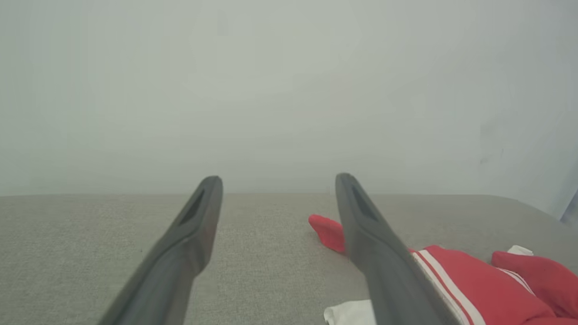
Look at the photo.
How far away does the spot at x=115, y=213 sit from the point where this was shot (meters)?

About 0.387 meters from the camera.

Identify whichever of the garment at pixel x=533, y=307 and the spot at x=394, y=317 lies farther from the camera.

the garment at pixel x=533, y=307

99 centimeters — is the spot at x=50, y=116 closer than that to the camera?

yes

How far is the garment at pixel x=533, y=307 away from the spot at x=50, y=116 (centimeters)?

Looks like 77.0 centimeters.

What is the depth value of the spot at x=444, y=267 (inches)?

The camera is 10.9 inches from the spot at x=444, y=267.

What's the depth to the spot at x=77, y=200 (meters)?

Somewhere near 0.410 meters.

